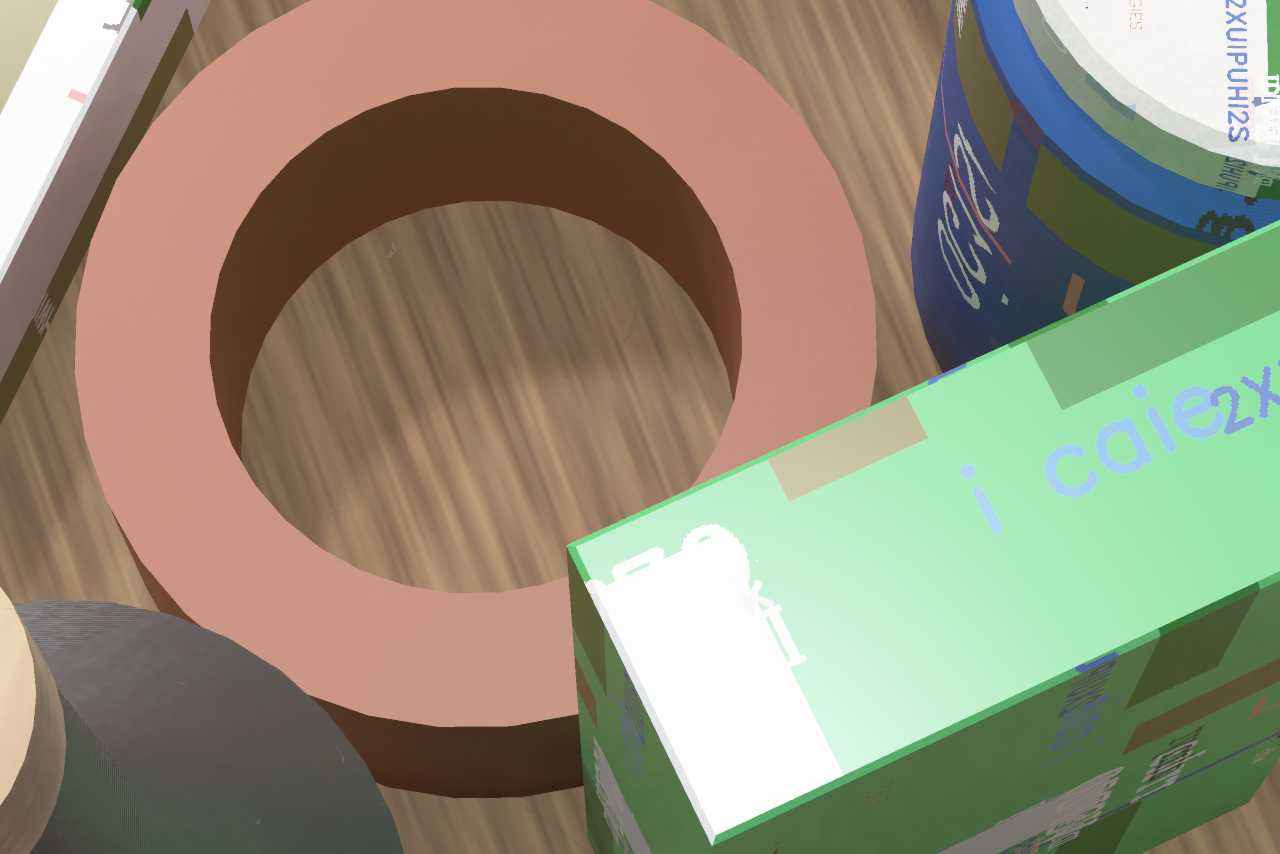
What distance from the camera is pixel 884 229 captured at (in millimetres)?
644

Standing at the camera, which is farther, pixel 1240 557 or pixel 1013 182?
pixel 1013 182

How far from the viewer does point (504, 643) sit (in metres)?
0.576

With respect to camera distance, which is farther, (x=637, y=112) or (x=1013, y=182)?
(x=637, y=112)

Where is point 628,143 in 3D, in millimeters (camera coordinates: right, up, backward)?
(-2, 41, -603)

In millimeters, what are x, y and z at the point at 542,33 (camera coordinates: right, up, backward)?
(-14, 57, -602)

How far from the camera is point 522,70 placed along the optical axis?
1.970 ft

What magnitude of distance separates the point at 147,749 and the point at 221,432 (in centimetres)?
20.1

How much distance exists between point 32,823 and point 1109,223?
0.233 m

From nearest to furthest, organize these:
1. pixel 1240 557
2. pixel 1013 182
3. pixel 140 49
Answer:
pixel 1240 557
pixel 1013 182
pixel 140 49

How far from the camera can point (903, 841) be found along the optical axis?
1.652ft

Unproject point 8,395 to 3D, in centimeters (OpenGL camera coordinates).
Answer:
(-9.7, 0.5, -63.2)

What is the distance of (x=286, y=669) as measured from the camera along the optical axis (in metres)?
0.575

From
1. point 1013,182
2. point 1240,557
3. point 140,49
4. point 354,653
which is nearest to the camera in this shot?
point 1240,557

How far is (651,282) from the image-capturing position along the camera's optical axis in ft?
2.106

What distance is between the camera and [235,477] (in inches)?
22.94

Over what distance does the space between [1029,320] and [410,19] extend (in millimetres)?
103

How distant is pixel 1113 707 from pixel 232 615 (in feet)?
0.480

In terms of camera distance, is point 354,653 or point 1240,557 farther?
point 354,653

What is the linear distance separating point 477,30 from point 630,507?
3.11 inches

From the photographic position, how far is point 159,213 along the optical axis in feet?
1.950

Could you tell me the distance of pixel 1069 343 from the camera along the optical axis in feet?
1.520

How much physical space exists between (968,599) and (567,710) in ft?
0.421
